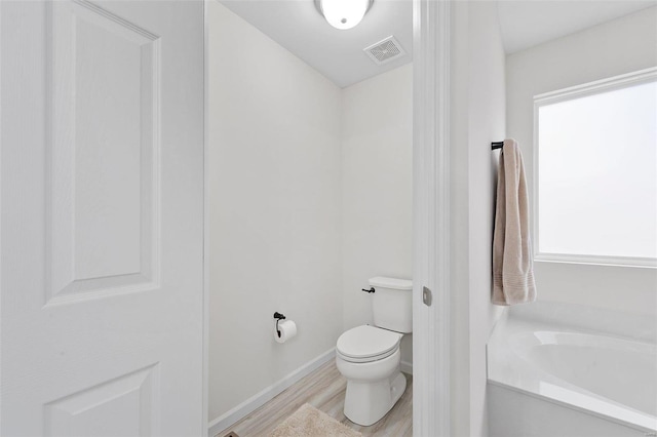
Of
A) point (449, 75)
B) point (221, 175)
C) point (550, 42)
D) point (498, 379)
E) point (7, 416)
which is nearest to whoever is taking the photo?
point (7, 416)

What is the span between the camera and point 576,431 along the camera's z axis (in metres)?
1.23

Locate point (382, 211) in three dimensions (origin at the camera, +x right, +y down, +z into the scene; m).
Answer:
(0.45, -0.06, 2.41)

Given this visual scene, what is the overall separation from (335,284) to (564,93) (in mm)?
2238

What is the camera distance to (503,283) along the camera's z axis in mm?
1499

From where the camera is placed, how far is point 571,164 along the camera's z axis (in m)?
2.06

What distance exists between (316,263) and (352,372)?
0.93m

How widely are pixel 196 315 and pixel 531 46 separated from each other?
8.96ft

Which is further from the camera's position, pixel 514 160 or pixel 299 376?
pixel 299 376

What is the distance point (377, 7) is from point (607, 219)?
2.03 metres

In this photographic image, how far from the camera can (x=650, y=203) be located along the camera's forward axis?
1.79 m

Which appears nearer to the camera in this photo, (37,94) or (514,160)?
(37,94)

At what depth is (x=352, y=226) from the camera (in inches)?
103

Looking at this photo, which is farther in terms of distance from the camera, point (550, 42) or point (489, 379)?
point (550, 42)

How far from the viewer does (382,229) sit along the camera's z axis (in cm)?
241

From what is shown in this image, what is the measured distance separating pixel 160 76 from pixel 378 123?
2.01 m

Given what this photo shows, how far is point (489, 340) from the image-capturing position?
62.9 inches

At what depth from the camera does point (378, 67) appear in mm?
2348

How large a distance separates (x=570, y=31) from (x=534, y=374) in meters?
2.18

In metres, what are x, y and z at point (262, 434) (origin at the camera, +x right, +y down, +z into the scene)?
(-0.37, 1.21, 1.62)

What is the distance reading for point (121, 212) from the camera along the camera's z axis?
2.04 feet

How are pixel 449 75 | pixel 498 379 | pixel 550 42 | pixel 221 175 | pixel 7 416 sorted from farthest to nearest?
1. pixel 550 42
2. pixel 221 175
3. pixel 498 379
4. pixel 449 75
5. pixel 7 416

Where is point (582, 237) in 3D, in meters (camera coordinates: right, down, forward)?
(1.77, 0.13, 2.01)
